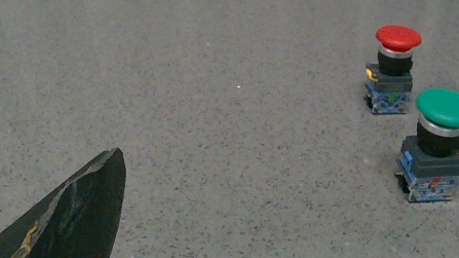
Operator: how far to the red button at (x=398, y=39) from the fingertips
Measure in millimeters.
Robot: About 273 millimeters.
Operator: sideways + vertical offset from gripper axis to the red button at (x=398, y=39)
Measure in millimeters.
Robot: In the end effector's frame, pointing the fingers straight at the red button at (x=398, y=39) calls for a shift of 117 millimeters to the right and 82 millimeters down.
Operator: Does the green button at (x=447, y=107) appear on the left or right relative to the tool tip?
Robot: That's right.
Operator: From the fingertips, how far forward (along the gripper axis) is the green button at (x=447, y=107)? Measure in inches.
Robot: Roughly 5.3 inches.
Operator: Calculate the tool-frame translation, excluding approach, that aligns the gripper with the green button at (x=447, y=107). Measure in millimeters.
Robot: It's 116 millimeters to the right and 82 millimeters down in the gripper's frame.
